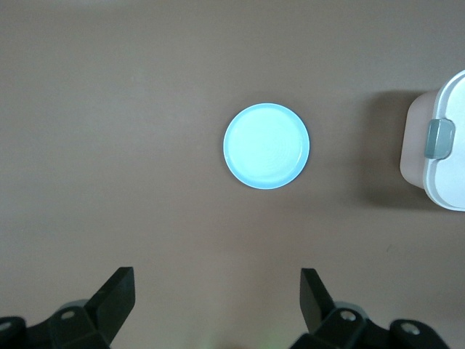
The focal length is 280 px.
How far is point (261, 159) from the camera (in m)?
0.62
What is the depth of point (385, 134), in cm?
61.2
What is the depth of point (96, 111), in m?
0.63
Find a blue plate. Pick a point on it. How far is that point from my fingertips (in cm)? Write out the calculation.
Where the fingertips would meet: at (217, 284), depth ≈ 16.4 cm
Blue plate: at (267, 141), depth ≈ 61.8 cm
Forward = object depth - fingertip depth = 61.8 - 16.4 = 45.4 cm
Right of the fingertips ≈ 8.1 cm
Down from the fingertips ≈ -14.2 cm
Total distance = sqrt(forward^2 + right^2 + down^2) = sqrt(45.4^2 + 8.1^2 + (-14.2)^2) = 48.3 cm
